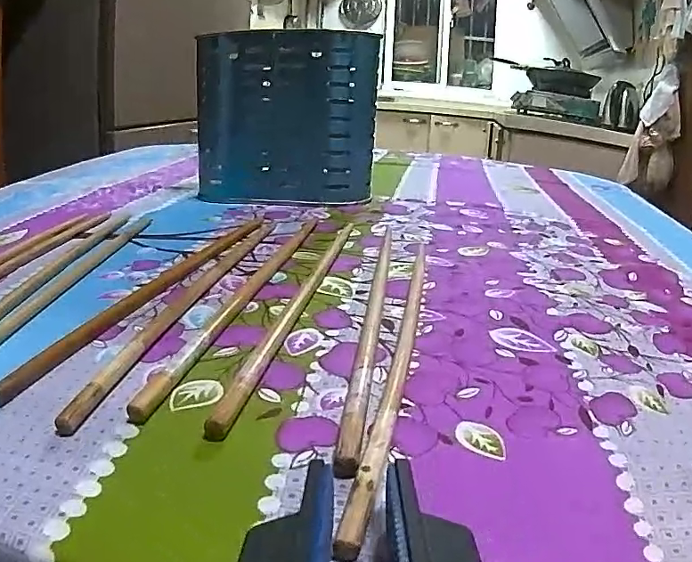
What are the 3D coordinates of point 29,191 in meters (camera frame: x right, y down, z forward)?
(-0.359, -0.113, 0.545)

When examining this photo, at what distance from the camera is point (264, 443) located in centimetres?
14.8

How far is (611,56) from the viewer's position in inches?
88.44

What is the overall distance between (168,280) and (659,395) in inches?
8.81

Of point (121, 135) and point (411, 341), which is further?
point (121, 135)

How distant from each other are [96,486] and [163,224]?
27.0 centimetres

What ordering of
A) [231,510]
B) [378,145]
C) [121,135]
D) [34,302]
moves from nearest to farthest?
[231,510]
[34,302]
[121,135]
[378,145]

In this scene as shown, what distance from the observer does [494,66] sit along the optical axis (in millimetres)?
3498

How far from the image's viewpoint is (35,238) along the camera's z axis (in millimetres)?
341

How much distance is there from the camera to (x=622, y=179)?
1.540 m

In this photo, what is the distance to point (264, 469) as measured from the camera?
137 millimetres

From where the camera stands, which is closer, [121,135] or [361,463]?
[361,463]

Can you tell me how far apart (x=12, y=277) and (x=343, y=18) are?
367.0 centimetres

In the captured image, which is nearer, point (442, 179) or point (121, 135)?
point (442, 179)

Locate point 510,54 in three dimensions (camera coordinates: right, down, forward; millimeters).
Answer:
(1097, -1569, 3392)

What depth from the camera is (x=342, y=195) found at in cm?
43.4

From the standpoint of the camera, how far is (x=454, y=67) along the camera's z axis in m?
3.572

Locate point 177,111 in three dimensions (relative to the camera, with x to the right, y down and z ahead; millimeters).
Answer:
(-385, -397, 1181)

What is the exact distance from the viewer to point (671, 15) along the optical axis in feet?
4.268

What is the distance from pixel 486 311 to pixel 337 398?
101 mm

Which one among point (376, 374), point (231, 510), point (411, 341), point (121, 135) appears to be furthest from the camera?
point (121, 135)

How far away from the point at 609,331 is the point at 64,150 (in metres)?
1.136

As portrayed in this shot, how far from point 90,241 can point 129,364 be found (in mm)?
184
